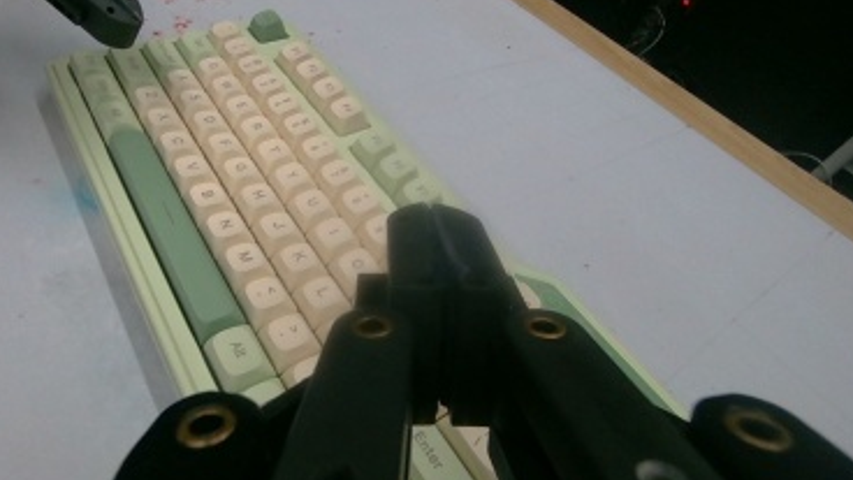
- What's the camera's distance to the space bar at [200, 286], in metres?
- about 0.189 m
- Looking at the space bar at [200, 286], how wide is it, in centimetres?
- about 1.7 cm
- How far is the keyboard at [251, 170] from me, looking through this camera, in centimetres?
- about 22.9 cm
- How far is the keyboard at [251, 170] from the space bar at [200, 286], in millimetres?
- about 63 mm
